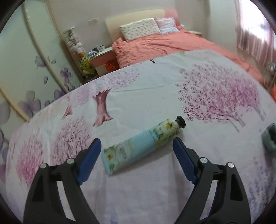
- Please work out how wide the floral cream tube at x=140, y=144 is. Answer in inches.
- Approximately 1.1 inches.
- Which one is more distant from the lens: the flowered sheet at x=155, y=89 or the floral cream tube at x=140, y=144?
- I think the flowered sheet.
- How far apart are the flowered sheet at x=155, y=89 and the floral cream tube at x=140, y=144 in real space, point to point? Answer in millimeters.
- Somewhere around 111 millimeters.
